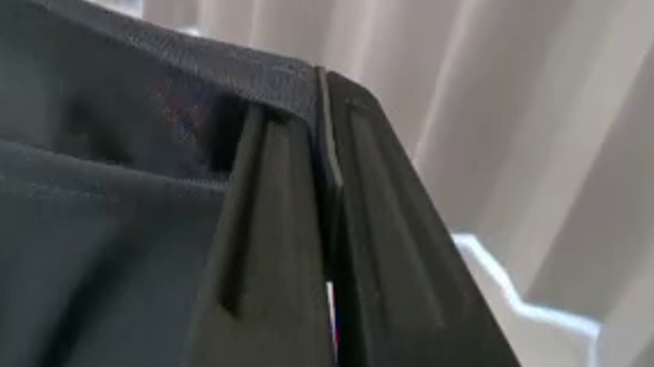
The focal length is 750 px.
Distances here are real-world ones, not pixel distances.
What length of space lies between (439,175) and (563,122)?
0.816ft

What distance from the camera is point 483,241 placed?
1.336 metres

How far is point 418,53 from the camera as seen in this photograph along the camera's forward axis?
48.60 inches

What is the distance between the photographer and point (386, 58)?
50.21 inches

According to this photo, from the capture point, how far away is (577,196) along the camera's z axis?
3.695 ft

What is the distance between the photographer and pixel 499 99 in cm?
116.6

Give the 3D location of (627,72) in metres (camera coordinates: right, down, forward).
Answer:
(0.384, -0.146, 0.993)

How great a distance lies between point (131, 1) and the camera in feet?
5.571

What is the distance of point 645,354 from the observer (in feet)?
3.673

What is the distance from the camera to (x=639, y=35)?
3.160ft

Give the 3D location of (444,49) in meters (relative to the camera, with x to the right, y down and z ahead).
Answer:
(0.183, -0.217, 1.202)

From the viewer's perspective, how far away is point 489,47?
112.1 centimetres

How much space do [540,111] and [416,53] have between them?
0.225 m

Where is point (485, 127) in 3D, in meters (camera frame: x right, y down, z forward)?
(0.245, -0.092, 1.204)
